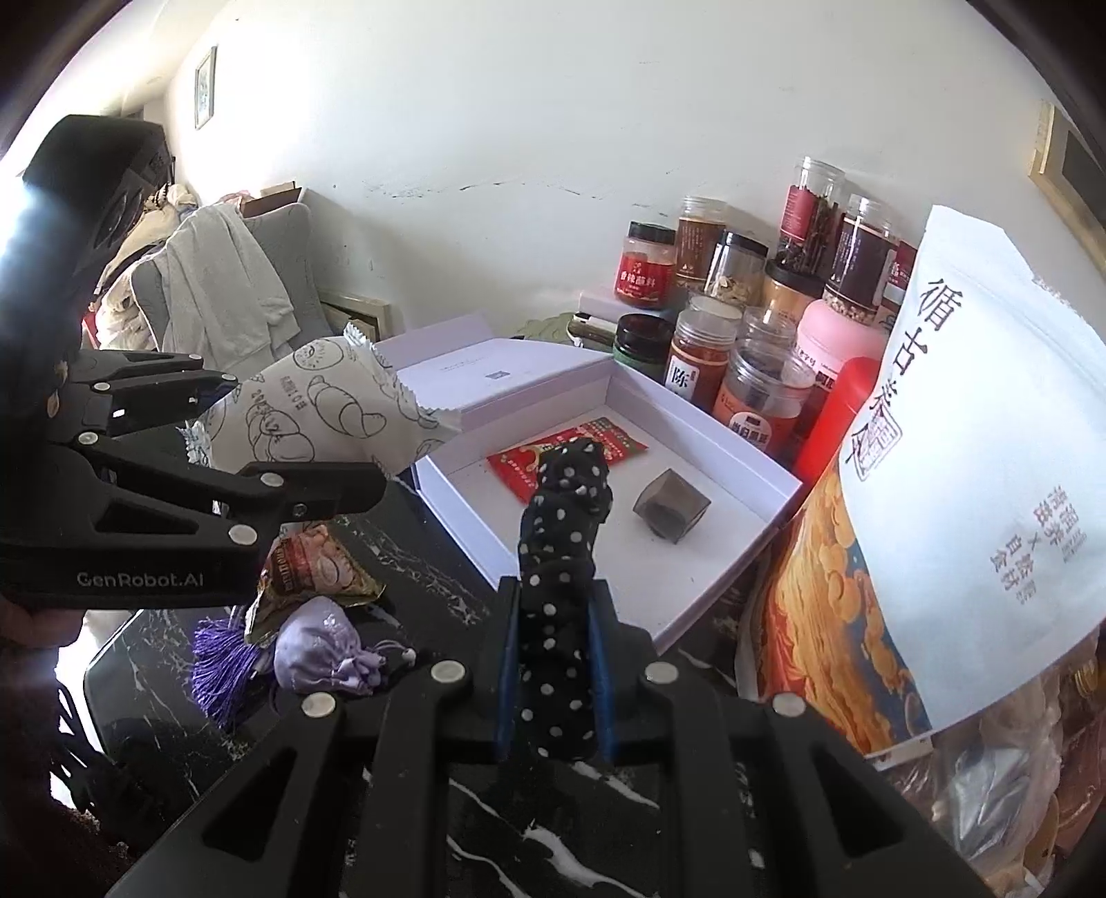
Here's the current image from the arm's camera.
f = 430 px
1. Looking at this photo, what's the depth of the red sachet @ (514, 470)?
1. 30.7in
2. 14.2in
2. 14.2in
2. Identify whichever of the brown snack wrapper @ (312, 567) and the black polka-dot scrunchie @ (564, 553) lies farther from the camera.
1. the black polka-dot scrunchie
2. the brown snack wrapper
2. the brown snack wrapper
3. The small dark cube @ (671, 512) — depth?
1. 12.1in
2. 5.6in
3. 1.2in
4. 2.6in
1. 12.1in
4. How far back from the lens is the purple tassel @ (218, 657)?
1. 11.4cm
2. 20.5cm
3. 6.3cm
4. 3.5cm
2. 20.5cm
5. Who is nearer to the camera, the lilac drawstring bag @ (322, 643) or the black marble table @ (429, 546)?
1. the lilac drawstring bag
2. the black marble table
1. the lilac drawstring bag
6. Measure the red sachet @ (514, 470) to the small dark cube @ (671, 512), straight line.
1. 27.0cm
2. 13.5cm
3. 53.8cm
2. 13.5cm
